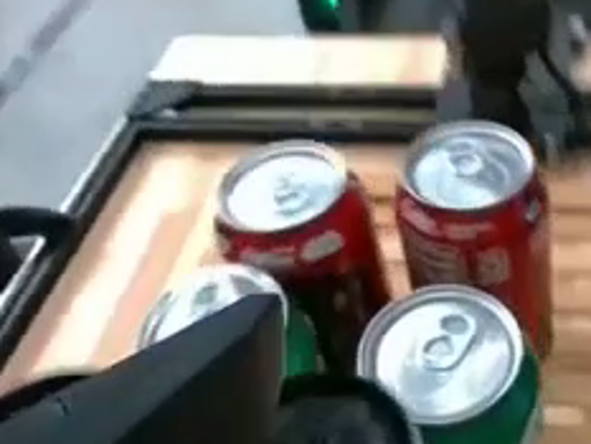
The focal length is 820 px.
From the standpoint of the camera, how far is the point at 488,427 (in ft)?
0.829

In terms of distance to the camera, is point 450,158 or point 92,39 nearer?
point 450,158

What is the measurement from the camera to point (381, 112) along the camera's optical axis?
0.821 meters

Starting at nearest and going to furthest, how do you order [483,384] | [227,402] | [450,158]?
[227,402] < [483,384] < [450,158]

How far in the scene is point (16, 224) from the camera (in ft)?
2.562

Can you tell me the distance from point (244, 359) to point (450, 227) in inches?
9.31

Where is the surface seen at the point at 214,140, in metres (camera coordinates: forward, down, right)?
(0.865, -0.082, -0.077)

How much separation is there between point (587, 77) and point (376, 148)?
9.09 inches

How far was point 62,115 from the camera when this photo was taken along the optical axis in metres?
2.534

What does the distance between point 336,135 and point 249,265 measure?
0.489 metres

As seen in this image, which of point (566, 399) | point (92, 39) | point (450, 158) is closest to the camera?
point (450, 158)

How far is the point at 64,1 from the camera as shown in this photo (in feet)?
9.998

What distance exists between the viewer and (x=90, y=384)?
0.275ft

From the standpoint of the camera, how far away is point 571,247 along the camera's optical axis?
0.650 metres

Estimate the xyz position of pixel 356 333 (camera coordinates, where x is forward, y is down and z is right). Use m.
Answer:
(0.361, 0.048, 0.027)

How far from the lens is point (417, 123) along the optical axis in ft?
2.610

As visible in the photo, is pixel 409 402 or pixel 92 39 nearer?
pixel 409 402

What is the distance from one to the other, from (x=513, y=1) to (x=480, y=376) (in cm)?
41.4

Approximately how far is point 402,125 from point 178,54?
1.054 ft

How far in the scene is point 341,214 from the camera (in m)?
0.334

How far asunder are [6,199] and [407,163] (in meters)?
2.105

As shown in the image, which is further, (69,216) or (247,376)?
(69,216)

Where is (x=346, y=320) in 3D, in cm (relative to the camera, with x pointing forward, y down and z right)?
(35.5, 4.2, 2.3)
